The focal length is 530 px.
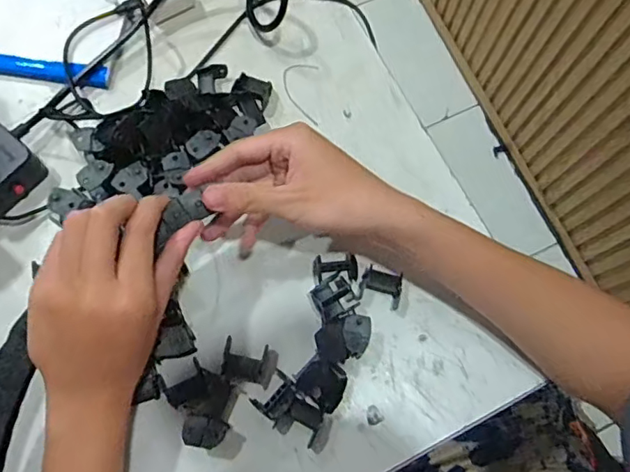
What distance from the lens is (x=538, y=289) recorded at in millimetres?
381

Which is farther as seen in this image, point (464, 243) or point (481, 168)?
point (481, 168)

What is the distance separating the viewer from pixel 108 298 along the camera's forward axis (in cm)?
29.2

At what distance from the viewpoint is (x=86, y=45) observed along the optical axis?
1.602 ft

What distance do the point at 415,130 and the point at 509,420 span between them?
375 mm

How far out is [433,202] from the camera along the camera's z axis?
1.499 feet

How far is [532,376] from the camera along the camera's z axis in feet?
1.37

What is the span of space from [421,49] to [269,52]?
3.898 feet

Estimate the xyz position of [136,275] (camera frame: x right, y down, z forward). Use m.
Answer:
(-0.100, 0.022, 0.298)

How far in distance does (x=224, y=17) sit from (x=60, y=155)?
7.93 inches

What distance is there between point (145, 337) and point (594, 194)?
117.6 cm

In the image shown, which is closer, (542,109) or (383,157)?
(383,157)

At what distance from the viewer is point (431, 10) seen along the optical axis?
1.55m

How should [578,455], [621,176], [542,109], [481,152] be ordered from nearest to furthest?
[578,455]
[621,176]
[542,109]
[481,152]

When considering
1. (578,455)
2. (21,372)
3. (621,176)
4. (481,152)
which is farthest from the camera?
(481,152)

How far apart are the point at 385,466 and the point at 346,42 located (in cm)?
37.6

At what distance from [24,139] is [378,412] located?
0.37 meters

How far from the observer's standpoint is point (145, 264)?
1.000ft

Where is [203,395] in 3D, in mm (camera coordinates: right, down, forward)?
(-82, 118, 395)

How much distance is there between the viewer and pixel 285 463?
1.287 feet

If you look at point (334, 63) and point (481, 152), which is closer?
point (334, 63)

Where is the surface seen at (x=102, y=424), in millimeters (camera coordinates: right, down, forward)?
(-127, 112, 318)

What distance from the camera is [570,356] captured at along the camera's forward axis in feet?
1.29
